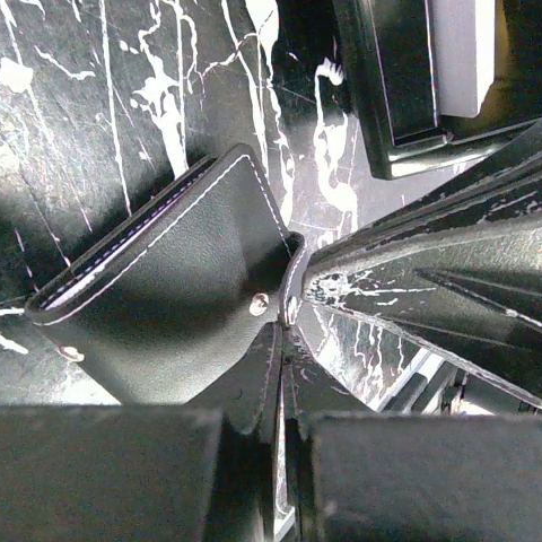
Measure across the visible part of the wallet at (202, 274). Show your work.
Physical size ≈ 7.7 cm
Opposite edges: (84, 370), (278, 213)
Size in pixels = sqrt((278 - 84)^2 + (370 - 213)^2) = 250 px
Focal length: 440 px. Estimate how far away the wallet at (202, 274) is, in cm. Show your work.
Distance = focal length * physical size / size in pixels = 440 * 7.7 / 250 = 13.6 cm
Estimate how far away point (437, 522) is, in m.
0.03
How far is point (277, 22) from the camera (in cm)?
14.6
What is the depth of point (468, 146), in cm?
15.9
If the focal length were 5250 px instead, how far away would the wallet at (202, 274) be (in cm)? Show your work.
Distance = focal length * physical size / size in pixels = 5250 * 7.7 / 250 = 161.7 cm
